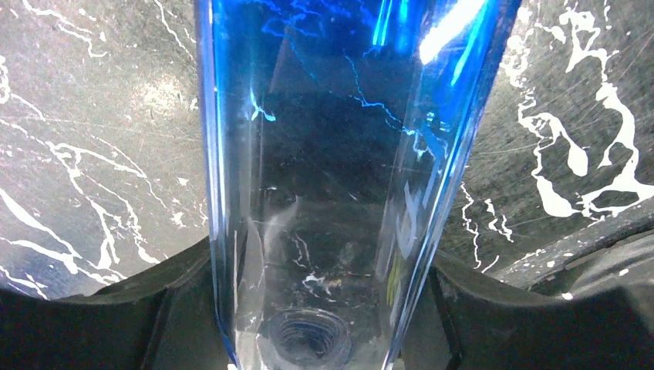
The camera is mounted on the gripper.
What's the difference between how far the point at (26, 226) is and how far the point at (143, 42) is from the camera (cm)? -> Around 4.5 centimetres.
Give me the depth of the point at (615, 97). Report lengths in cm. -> Around 12.0 centimetres.
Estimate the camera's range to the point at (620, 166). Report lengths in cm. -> Around 13.3 centimetres.
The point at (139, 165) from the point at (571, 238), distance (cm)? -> Around 19.9 centimetres.
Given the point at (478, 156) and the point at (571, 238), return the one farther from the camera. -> The point at (571, 238).
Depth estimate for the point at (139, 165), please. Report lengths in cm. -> Around 14.3 centimetres.
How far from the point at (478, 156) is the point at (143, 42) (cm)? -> Around 13.4 centimetres.
